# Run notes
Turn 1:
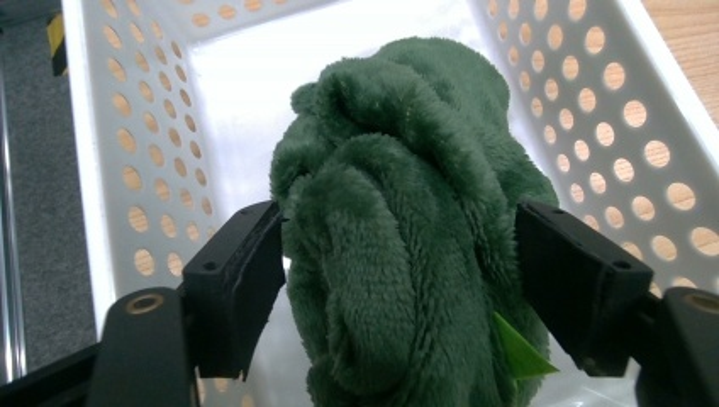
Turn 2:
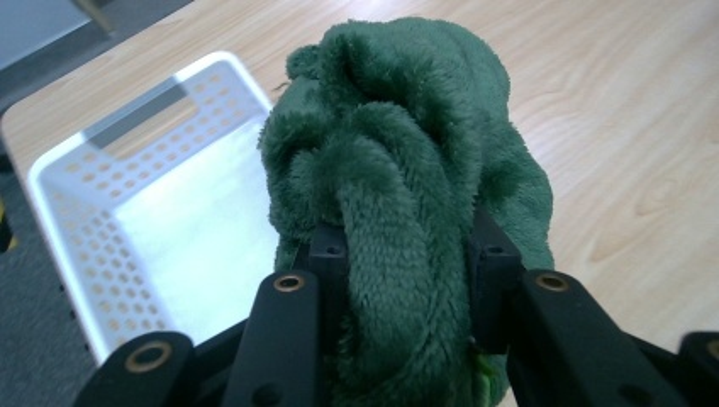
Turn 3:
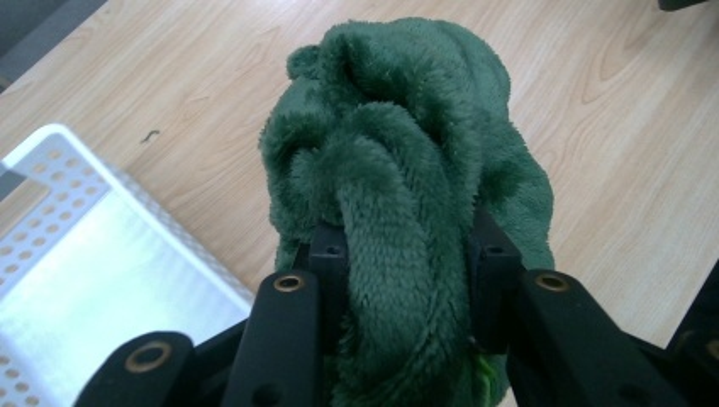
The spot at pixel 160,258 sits 302 mm from the camera.
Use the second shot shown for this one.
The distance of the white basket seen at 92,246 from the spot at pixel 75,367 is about 866 mm.
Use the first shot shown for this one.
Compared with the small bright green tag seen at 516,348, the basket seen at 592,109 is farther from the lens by 52 mm.
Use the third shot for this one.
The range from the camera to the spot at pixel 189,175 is 324 mm.
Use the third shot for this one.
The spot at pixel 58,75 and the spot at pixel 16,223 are 183 mm apart.
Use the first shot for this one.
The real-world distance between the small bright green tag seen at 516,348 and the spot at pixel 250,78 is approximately 176 mm.
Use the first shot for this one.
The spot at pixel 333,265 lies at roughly 84 mm from the camera.
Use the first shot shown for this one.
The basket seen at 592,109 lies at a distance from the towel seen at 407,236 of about 99 mm.
